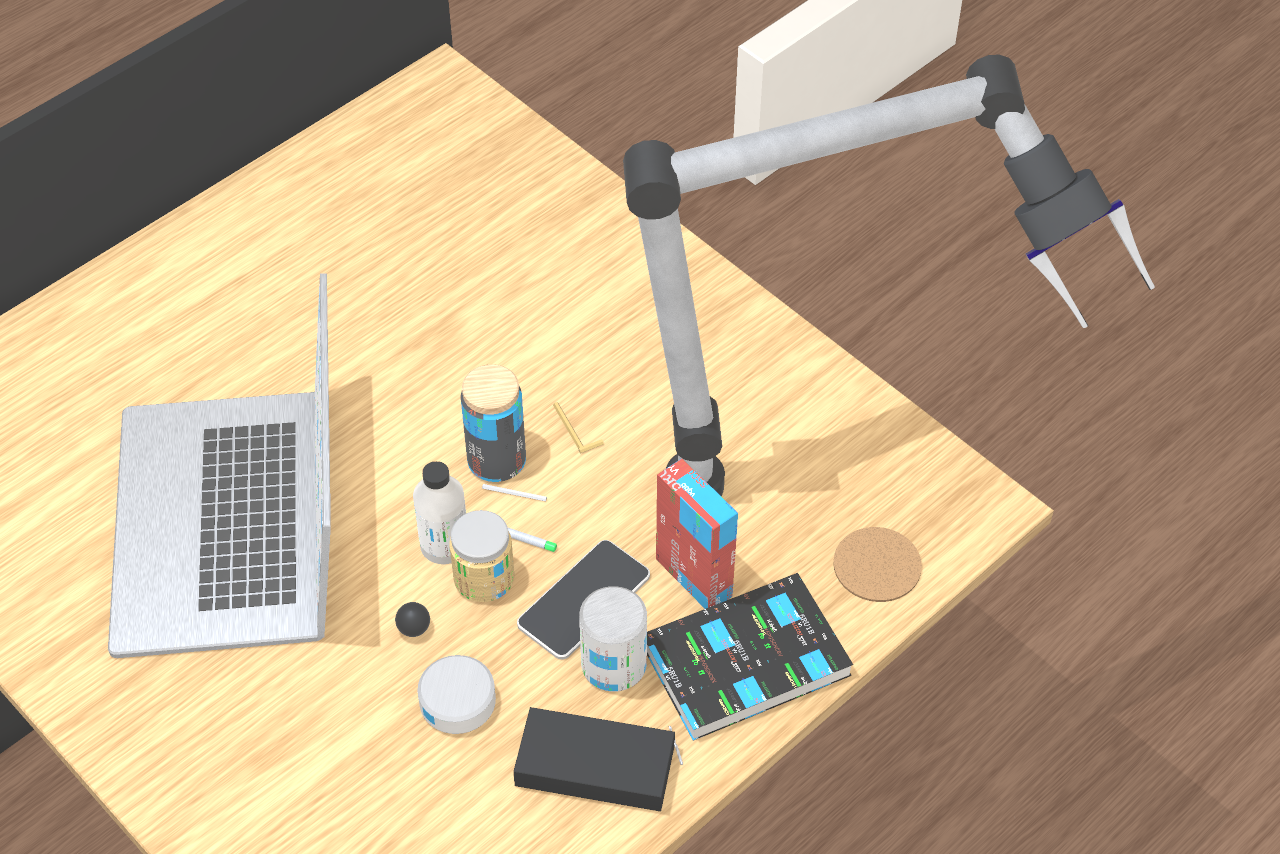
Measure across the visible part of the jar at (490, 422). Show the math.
True size ≈ 7.0 cm
Edges: (463, 425), (523, 420)
Size in pixels = √((523 − 463)² + (425 − 420)²) = 60 px
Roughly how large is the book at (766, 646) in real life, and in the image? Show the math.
True size ≈ 20.1 cm
Edges: (665, 688), (826, 622)
Size in pixels = √((826 − 665)² + (688 − 622)²) = 174 px
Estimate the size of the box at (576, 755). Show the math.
True size ≈ 16.4 cm
Edges: (520, 745), (668, 771)
Size in pixels = √((668 − 520)² + (771 − 745)²) = 150 px
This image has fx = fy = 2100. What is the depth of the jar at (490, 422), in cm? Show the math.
Depth = focal length × true size ÷ size in pixels = 2100 × 7.0 ÷ 60 = 245.0 cm
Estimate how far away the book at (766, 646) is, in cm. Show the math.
Depth = focal length × true size ÷ size in pixels = 2100 × 20.1 ÷ 174 = 242.6 cm
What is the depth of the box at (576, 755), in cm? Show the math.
Depth = focal length × true size ÷ size in pixels = 2100 × 16.4 ÷ 150 = 229.6 cm
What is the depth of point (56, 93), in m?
4.17
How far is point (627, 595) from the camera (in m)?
2.31
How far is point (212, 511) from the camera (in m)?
2.49
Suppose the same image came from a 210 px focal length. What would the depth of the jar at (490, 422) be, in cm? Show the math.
Depth = focal length × true size ÷ size in pixels = 210 × 7.0 ÷ 60 = 24.5 cm
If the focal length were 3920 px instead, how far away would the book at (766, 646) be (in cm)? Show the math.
Depth = focal length × true size ÷ size in pixels = 3920 × 20.1 ÷ 174 = 452.8 cm
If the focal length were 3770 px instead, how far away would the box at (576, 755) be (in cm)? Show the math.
Depth = focal length × true size ÷ size in pixels = 3770 × 16.4 ÷ 150 = 412.2 cm
